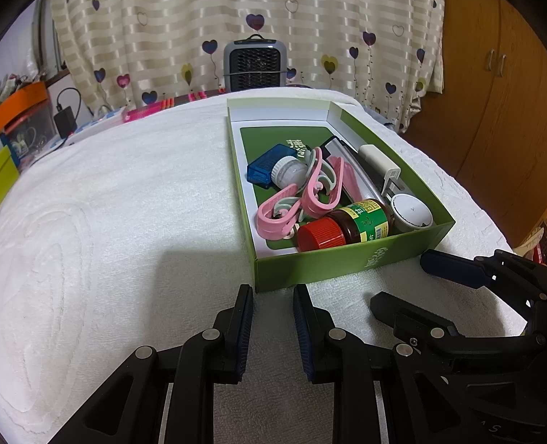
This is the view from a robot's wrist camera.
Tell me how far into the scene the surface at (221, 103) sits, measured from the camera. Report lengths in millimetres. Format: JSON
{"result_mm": 331}
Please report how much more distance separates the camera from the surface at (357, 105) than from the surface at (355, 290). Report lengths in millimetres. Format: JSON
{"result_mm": 250}
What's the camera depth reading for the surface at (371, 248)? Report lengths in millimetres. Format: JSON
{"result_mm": 112}
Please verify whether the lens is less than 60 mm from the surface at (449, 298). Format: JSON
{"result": false}
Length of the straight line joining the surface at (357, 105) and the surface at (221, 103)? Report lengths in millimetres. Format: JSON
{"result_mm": 258}
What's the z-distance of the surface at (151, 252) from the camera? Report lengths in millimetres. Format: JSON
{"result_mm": 139}
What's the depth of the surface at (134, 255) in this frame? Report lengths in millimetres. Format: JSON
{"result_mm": 136}
